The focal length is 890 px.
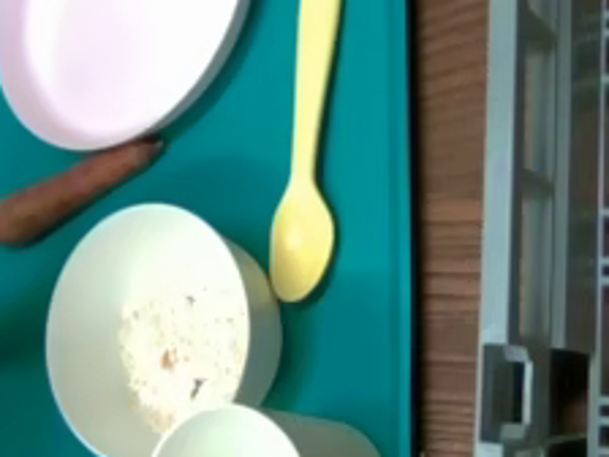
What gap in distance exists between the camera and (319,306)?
407 millimetres

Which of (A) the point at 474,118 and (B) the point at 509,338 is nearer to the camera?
(B) the point at 509,338

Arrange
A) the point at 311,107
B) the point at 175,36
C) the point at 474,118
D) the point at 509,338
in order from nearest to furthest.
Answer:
the point at 509,338, the point at 474,118, the point at 311,107, the point at 175,36

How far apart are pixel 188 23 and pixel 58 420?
0.740ft

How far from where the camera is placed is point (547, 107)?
29.2cm

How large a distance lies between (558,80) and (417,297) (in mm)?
122

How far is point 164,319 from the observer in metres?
0.435

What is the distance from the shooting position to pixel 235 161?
44.7 centimetres

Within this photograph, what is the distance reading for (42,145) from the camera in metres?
0.528

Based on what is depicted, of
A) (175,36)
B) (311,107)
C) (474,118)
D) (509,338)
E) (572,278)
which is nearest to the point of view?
(509,338)

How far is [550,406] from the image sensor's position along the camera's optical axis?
296 millimetres

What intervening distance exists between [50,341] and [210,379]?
8.1cm

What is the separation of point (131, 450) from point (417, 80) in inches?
8.43

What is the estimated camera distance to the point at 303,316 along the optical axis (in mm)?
411

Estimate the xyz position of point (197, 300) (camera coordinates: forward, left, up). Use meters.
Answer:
(0.427, 0.051, -0.035)

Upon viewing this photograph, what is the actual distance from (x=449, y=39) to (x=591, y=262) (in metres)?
0.130

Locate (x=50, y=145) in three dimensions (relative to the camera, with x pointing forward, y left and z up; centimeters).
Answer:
(52.5, 14.7, 4.8)

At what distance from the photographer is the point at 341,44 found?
0.423 m

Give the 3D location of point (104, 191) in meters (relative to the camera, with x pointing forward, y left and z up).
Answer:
(0.484, 0.107, 0.019)

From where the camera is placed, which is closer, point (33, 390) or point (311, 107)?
point (311, 107)

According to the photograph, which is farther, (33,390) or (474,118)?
(33,390)

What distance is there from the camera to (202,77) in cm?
45.0

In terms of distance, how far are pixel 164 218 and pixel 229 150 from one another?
0.055 metres
